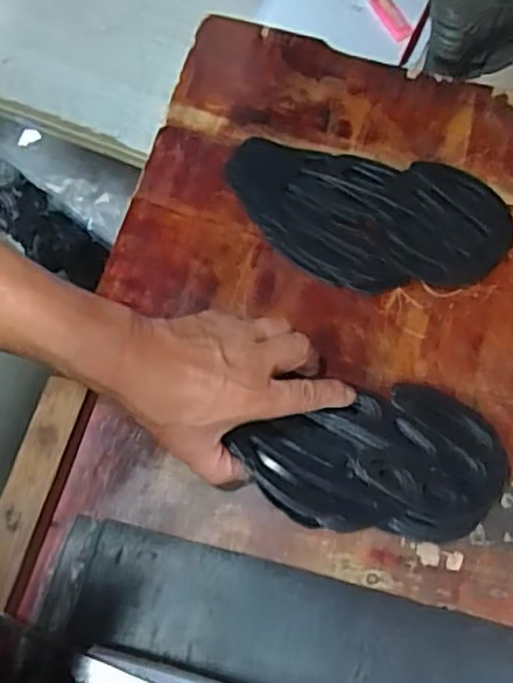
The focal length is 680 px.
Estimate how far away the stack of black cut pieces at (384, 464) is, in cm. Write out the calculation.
Opposite edges: (222, 440), (509, 473)
Physical span ≈ 21.2 cm
Apparent span = sqrt((509 - 222)^2 + (473 - 440)^2) = 289 px
Distance from the camera = focal length * physical span / apparent span = 680 * 21.2 / 289 = 49.9 cm
